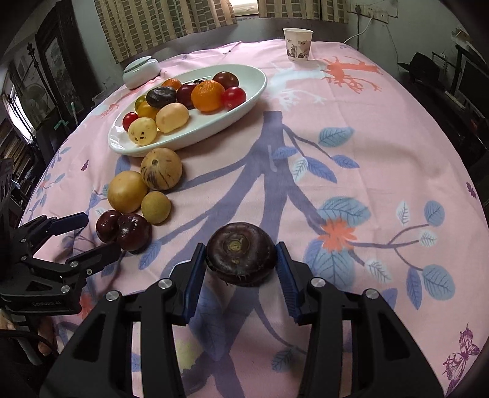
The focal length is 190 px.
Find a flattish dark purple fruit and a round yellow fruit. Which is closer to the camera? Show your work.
Flattish dark purple fruit: at (241, 253), depth ≈ 10.6 cm
Round yellow fruit: at (128, 189), depth ≈ 15.3 cm
Comparison: 10.6 < 15.3
Answer: flattish dark purple fruit
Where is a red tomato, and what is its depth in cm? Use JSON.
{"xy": [235, 95], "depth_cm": 20.5}
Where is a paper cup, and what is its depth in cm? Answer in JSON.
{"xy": [299, 51], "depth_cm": 32.4}
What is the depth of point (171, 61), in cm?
56.9
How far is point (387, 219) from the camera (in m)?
0.113
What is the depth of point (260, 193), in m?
0.154
